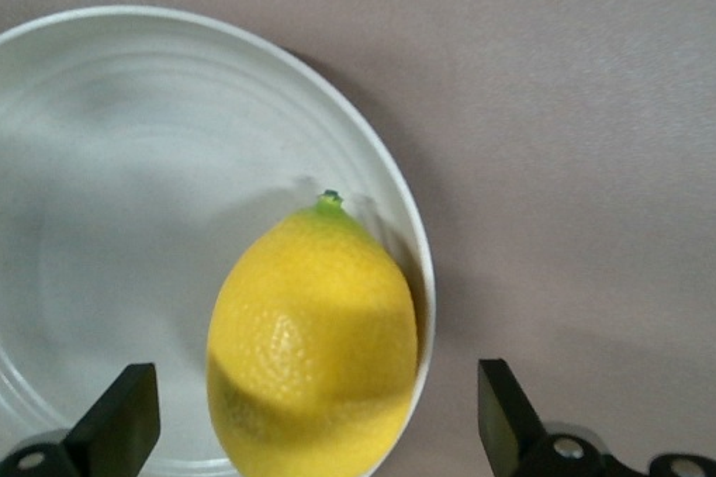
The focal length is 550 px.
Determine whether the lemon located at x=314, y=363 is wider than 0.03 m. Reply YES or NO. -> YES
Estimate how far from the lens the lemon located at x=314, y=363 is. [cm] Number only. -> 14.5
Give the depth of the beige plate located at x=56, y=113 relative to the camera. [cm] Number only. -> 19.2
